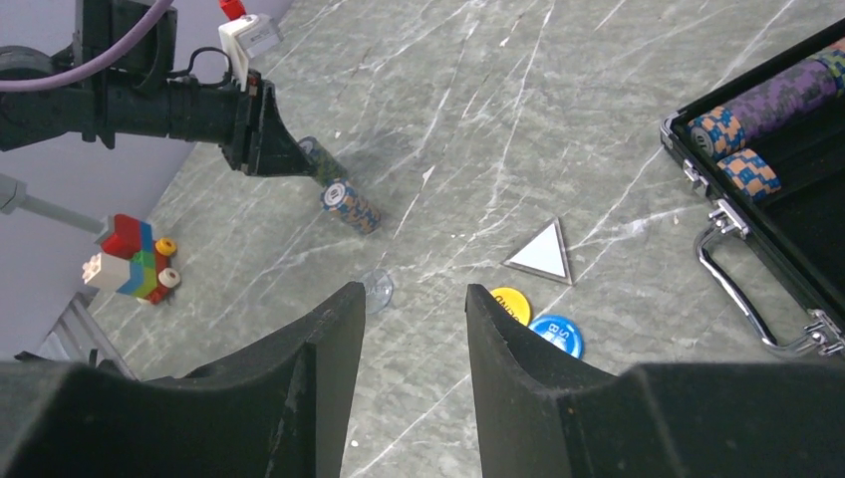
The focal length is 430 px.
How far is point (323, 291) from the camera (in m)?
0.510
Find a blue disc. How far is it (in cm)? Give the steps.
Pixel: (553, 328)
Endpoints: (538, 316), (583, 346)
Size in pixels = sqrt((583 - 538)**2 + (346 - 316)**2) = 54 px
True size ~ 4.4 cm
Depth = focal length * true size / size in pixels = 430 * 4.4 / 54 = 35.0 cm
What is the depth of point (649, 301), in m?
0.352
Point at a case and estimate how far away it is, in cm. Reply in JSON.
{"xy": [787, 219], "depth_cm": 32.4}
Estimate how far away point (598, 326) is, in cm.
36.2
